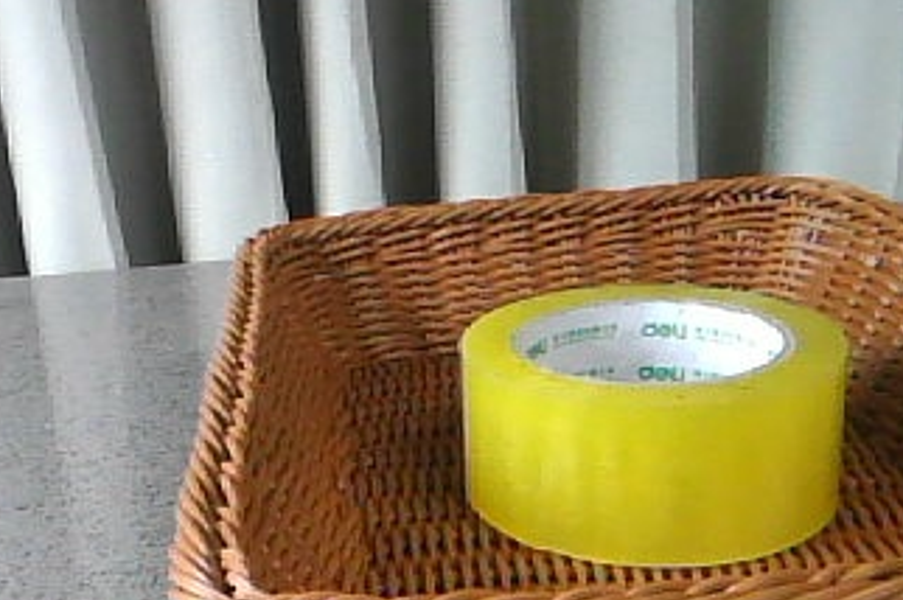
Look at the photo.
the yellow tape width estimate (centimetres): 10
